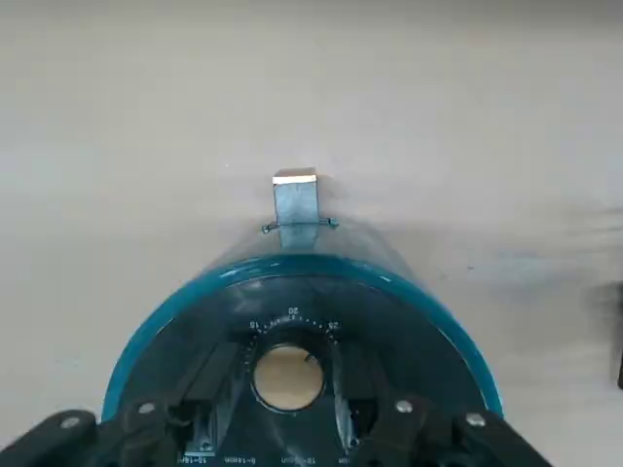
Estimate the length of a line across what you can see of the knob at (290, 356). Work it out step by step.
Actual span ≈ 4.1 cm
Edges: (288, 411), (292, 319)
Apparent span = √((292 − 288)² + (411 − 319)²) = 92 px
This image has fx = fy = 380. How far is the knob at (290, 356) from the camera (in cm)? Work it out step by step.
Depth = focal length × actual span ÷ apparent span = 380 × 4.1 ÷ 92 = 16.9 cm
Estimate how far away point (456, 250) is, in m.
0.437
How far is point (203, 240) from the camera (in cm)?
44.5
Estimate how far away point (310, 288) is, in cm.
18.0
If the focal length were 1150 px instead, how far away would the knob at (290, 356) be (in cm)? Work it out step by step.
Depth = focal length × actual span ÷ apparent span = 1150 × 4.1 ÷ 92 = 51.2 cm
